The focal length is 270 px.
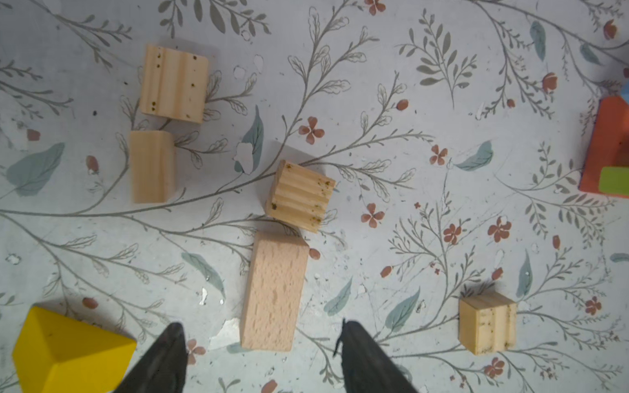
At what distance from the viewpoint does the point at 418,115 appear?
0.586 feet

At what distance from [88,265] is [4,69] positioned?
0.10 m

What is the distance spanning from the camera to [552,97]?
8.13 inches

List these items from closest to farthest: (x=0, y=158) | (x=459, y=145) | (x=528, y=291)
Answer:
(x=0, y=158) → (x=459, y=145) → (x=528, y=291)

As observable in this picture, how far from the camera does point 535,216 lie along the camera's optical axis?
219 millimetres

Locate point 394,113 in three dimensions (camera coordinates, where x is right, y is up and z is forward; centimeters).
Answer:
(4.6, 4.7, 17.3)

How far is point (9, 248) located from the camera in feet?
0.39

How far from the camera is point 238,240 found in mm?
155

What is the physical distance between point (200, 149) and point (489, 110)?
0.18 metres

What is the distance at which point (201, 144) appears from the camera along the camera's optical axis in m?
0.14

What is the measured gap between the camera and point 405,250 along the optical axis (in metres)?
0.19

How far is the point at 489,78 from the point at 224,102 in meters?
0.17

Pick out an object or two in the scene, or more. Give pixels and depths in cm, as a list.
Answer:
- yellow block (68, 358): 11.3 cm
- long pale wood block (275, 291): 15.2 cm

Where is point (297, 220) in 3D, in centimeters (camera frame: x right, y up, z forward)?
(-1.1, -1.2, 14.9)

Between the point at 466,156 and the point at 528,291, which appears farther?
the point at 528,291

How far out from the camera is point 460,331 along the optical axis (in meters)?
0.21

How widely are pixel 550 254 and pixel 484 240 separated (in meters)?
0.06

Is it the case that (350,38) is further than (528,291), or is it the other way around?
(528,291)
